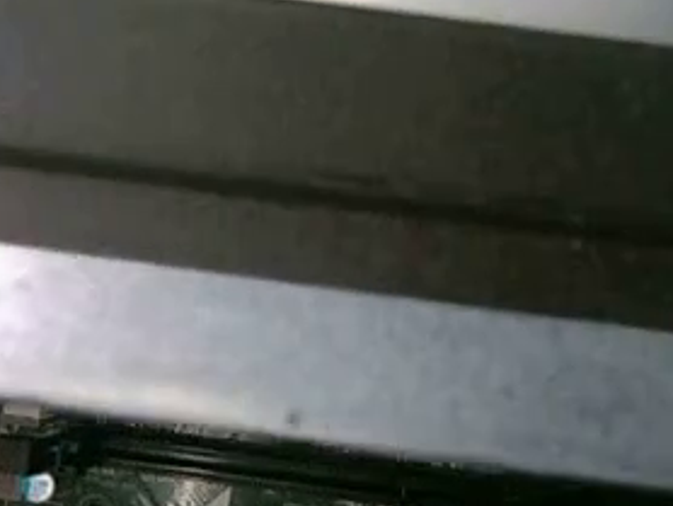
* **the point at (265, 458) distance from viewpoint:** 19 centimeters
* **distance from camera to the point at (303, 468):** 19 centimeters
* **the point at (378, 495) distance from lens:** 19 centimeters
* **the point at (139, 456) depth from viewpoint:** 20 centimeters
* **est. distance the point at (487, 10) to the point at (378, 495):** 11 centimeters
* **depth to the point at (216, 499):** 20 centimeters
* **the point at (487, 10) depth (from camera):** 22 centimeters
* **distance from the point at (265, 458) to the point at (485, 1):** 11 centimeters
